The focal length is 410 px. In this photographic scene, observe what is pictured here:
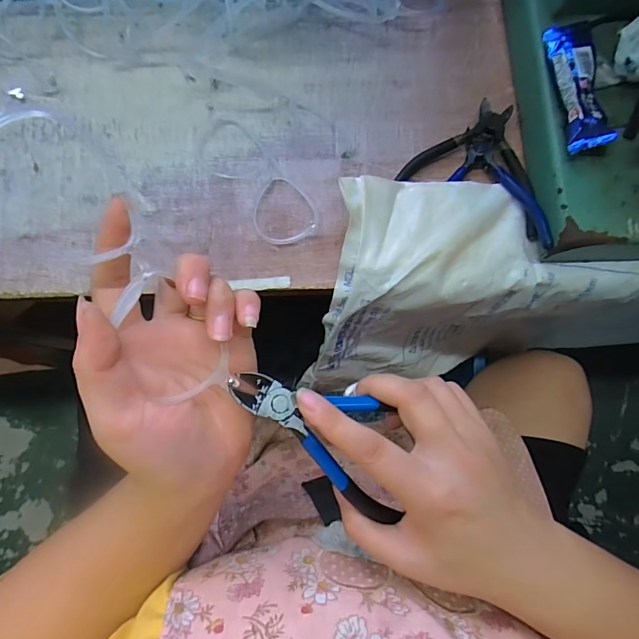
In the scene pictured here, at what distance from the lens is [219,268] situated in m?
0.339

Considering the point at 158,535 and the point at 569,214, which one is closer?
the point at 158,535

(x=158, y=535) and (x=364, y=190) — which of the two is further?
(x=364, y=190)

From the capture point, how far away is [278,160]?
359mm

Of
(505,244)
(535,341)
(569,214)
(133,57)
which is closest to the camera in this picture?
(569,214)

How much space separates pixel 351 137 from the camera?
1.194 ft

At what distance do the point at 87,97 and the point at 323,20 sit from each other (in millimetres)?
229

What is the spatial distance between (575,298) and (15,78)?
0.532 meters

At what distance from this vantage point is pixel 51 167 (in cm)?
35.7

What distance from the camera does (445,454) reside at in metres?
0.202

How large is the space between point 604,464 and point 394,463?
111.3 centimetres

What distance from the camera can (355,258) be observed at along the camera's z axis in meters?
0.320

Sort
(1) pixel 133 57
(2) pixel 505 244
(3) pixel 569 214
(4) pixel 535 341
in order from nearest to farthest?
(3) pixel 569 214, (2) pixel 505 244, (1) pixel 133 57, (4) pixel 535 341

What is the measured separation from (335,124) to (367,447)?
0.290 meters

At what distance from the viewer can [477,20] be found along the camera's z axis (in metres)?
0.388

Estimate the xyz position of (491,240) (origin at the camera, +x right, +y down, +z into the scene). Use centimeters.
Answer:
(14.1, -6.4, 33.8)

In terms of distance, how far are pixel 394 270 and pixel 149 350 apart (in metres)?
0.199

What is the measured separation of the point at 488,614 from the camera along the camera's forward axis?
0.226 m

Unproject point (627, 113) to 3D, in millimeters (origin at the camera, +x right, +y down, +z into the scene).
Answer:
(240, -161, 322)

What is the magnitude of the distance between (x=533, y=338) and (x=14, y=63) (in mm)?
716

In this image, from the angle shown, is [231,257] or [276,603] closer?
[276,603]

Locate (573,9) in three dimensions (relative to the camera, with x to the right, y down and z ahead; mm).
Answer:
(205, -251, 334)

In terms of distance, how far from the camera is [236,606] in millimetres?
211
